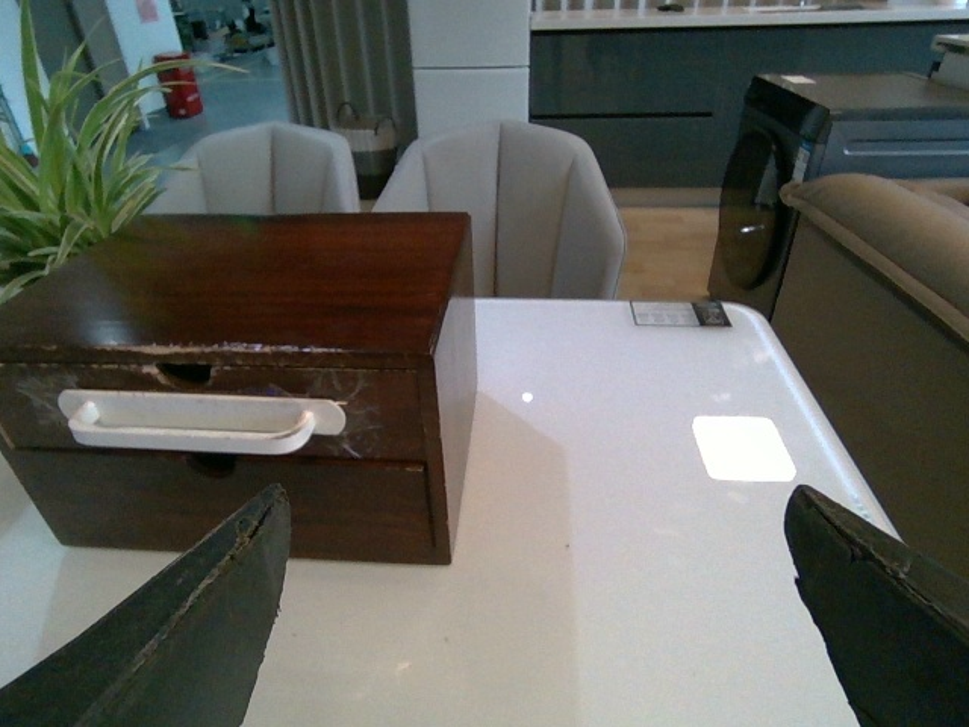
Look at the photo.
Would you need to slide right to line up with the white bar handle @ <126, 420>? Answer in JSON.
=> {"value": false}
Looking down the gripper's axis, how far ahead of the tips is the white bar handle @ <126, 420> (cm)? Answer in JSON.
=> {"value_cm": 26.4}
